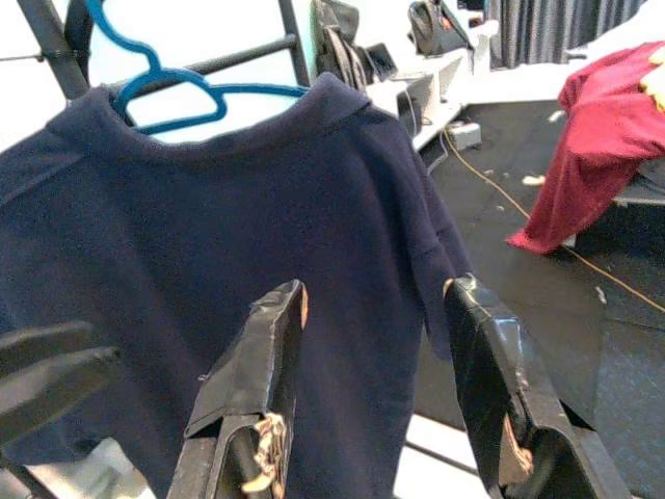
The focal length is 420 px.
Looking at this photo, is the point at x=601, y=298 or the point at x=90, y=297 farther from where the picture was taken?
the point at x=601, y=298
Looking at this photo, is the point at x=650, y=278 or the point at x=157, y=198 farther from where the picture was taken?
the point at x=650, y=278
Looking at this photo, is the point at x=74, y=331 or the point at x=530, y=344 farther from where the picture was taken?
the point at x=74, y=331
Depth to the point at x=319, y=192, please. Round it. Write numbers in words.
thirty centimetres
what's the real distance the point at x=601, y=298 to the point at x=90, y=297
Round it. Write numbers in words.
one hundred fifteen centimetres
Calculate the distance from the point at x=650, y=278 to the point at x=319, y=192. Round it. Write numbers in words.
one hundred fourteen centimetres
how far is the point at x=74, y=331 from the point at x=157, y=198 in real life
Round it. Write numbers in words.
eleven centimetres
